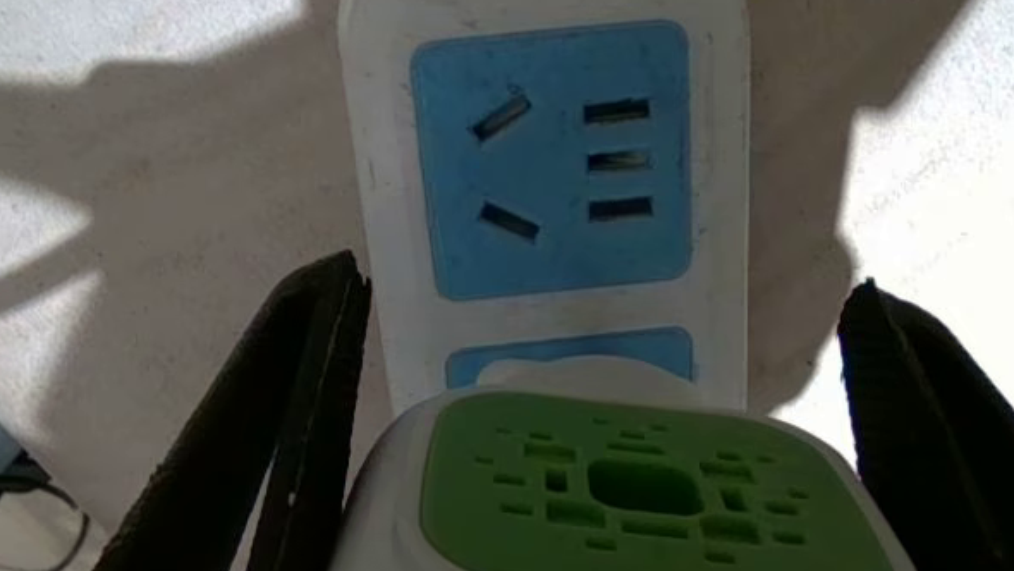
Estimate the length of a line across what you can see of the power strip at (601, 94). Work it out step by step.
Physical size ≈ 5.6 cm
Edges: (348, 97), (747, 93)
Size in pixels = √((747 − 348)² + (97 − 93)²) = 399 px
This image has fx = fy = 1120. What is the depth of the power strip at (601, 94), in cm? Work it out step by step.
Depth = focal length × physical size ÷ size in pixels = 1120 × 5.6 ÷ 399 = 15.7 cm
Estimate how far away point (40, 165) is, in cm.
18.1
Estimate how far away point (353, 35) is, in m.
0.153
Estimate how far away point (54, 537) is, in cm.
114.3
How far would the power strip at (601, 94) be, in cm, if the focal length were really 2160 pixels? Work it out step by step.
Depth = focal length × physical size ÷ size in pixels = 2160 × 5.6 ÷ 399 = 30.3 cm
